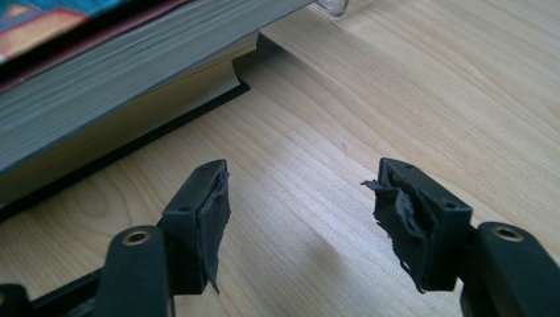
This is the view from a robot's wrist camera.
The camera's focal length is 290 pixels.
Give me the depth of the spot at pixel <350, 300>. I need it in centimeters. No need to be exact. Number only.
11
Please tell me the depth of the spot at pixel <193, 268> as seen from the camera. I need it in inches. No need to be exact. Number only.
3
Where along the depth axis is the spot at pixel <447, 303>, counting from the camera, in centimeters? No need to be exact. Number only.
12
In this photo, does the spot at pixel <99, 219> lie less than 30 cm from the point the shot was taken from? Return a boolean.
True
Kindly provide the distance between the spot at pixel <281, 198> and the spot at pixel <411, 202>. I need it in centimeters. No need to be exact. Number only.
6
